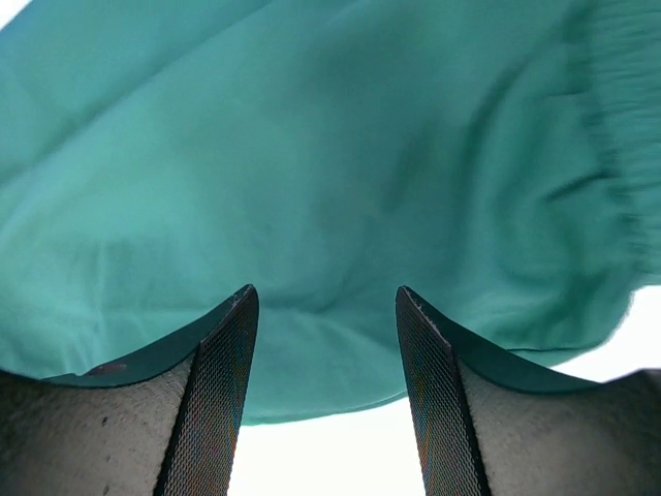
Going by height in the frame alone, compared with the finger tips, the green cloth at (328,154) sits higher.
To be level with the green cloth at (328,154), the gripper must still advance 8.9 cm.
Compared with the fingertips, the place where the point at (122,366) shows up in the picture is lower.
